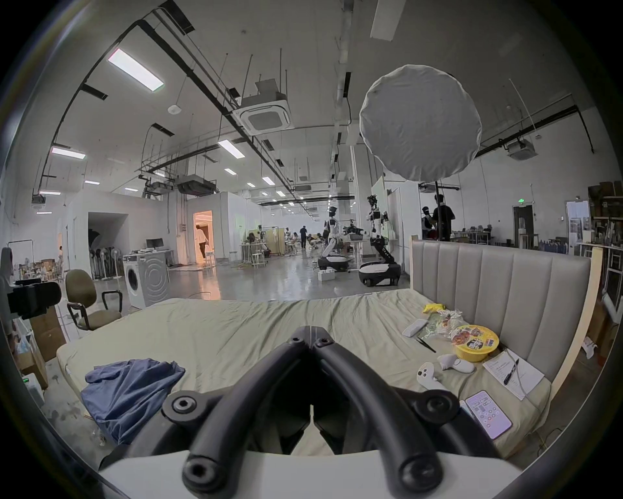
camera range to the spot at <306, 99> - 4440 mm.
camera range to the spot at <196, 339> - 671 mm.
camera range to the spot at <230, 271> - 5251 mm.
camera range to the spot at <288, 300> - 2743 mm.
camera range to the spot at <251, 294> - 3090 mm.
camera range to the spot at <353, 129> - 3902 mm.
